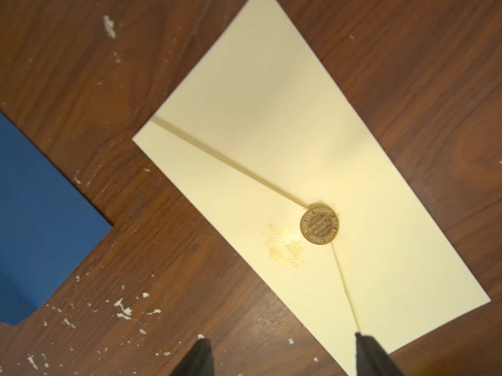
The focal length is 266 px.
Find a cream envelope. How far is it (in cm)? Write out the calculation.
Position in the image: (294, 149)
Opposite edges: (198, 61), (402, 346)
Size in the image = √((402 - 198)² + (346 - 61)²) = 350 px
True size ≈ 22.2 cm
Distance from the camera = focal length × true size / size in the image = 266 × 22.2 / 350 = 16.9 cm
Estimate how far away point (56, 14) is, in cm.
16.2
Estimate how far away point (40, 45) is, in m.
0.167
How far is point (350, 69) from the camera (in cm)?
15.2
